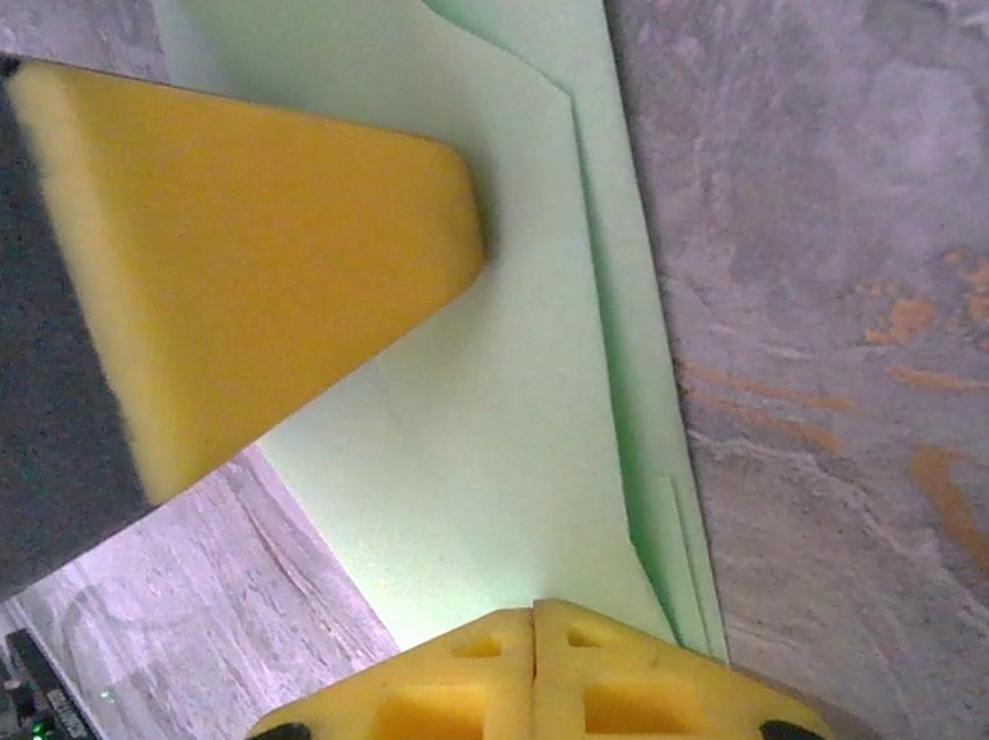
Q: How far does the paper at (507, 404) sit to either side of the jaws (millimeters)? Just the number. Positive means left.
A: 4
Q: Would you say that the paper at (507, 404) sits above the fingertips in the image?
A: yes
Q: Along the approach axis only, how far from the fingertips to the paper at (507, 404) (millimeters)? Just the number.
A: 9
